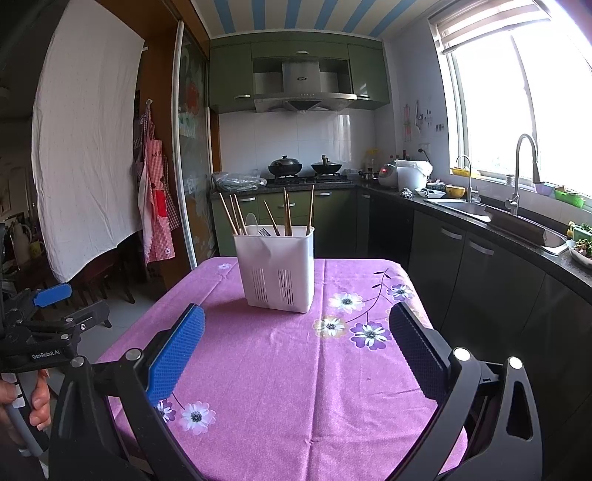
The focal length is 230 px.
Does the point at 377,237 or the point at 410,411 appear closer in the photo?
the point at 410,411

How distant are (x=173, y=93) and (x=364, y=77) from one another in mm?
1720

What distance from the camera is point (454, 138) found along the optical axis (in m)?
1.260

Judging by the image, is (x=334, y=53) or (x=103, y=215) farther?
(x=334, y=53)

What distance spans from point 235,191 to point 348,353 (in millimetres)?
1766

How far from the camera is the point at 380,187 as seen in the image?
1629 millimetres

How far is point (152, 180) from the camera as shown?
1.158 metres

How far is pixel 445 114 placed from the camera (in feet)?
4.011

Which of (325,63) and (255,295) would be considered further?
(325,63)

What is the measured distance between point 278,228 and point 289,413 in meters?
0.323

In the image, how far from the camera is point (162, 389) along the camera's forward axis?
6.5 cm

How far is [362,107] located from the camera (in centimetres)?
209.7

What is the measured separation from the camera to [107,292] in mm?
1778

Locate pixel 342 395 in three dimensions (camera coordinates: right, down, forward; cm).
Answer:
(6.3, 19.8, 24.7)

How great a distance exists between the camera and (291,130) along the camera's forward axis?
219.9cm

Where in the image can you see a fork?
(263, 231)

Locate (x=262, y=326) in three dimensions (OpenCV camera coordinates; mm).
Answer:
(-58, 151, 395)

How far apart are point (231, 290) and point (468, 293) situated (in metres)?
0.867
